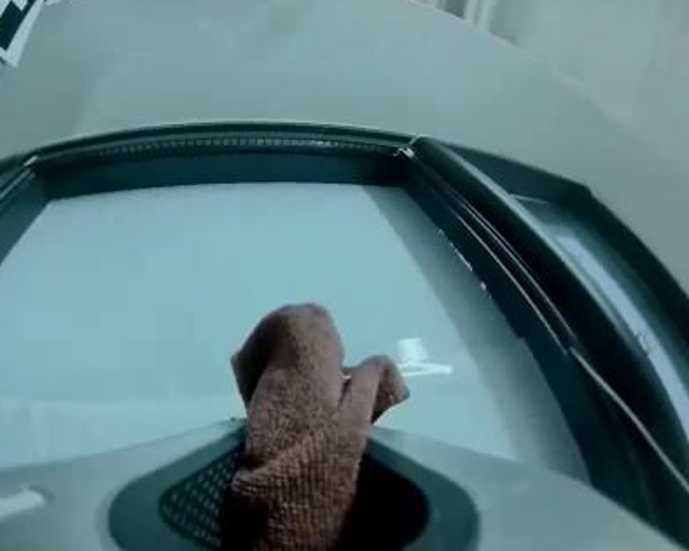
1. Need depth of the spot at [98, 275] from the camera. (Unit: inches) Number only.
9.5
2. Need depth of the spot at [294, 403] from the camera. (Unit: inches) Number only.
3.0
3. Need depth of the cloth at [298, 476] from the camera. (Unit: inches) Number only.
2.5
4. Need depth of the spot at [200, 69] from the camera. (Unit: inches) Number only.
14.1
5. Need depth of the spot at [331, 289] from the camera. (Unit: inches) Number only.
12.3
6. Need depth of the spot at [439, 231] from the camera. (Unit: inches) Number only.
18.4
